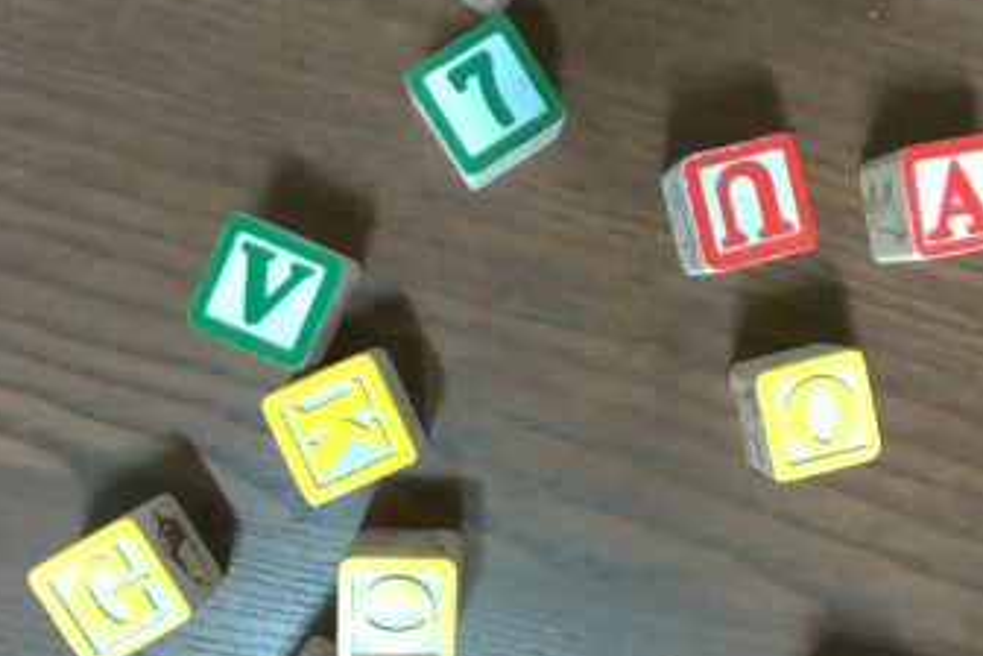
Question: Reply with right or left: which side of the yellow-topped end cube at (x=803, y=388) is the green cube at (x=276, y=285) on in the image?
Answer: left

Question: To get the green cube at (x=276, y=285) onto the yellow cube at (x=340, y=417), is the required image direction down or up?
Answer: down

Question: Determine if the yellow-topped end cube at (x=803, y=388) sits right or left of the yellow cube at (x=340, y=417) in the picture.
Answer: right

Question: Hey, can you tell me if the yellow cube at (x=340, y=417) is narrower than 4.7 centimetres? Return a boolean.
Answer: true

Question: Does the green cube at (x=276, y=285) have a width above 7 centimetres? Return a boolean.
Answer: false

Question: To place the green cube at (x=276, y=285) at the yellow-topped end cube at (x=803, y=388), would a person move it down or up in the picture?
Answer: down

